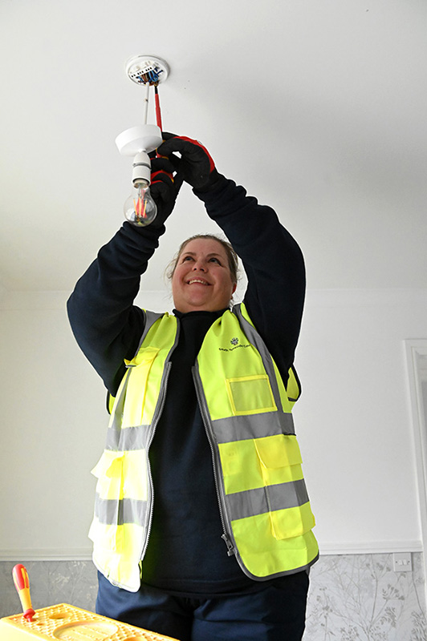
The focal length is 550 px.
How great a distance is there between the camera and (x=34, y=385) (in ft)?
10.4

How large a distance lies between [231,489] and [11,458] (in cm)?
235

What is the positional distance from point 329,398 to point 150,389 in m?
2.05

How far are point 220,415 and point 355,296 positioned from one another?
224 cm

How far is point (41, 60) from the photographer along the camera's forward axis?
1492 mm

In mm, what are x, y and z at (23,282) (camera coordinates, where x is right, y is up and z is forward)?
(-1084, 218, 3139)

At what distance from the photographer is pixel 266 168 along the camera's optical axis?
2.02m

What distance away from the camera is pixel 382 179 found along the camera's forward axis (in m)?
2.10

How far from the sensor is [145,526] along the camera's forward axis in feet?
3.57

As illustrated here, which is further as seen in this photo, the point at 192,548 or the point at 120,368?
the point at 120,368

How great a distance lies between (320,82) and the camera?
158 centimetres

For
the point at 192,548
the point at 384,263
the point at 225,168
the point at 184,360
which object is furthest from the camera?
the point at 384,263

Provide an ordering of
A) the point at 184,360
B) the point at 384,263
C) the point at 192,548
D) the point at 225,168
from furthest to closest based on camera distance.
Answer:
the point at 384,263 → the point at 225,168 → the point at 184,360 → the point at 192,548

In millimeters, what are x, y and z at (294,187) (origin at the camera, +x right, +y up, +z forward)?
(314, 521, 2141)

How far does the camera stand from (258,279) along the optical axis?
1.27 meters

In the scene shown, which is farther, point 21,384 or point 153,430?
point 21,384

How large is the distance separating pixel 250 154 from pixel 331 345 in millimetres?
1514

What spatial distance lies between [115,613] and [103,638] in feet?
1.44

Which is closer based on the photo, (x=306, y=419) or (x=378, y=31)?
(x=378, y=31)

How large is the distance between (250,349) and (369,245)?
1.61 meters

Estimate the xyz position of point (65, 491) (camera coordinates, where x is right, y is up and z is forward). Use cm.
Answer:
(-81, -94, 301)

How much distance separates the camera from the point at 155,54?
1466mm

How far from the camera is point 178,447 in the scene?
1.15 m
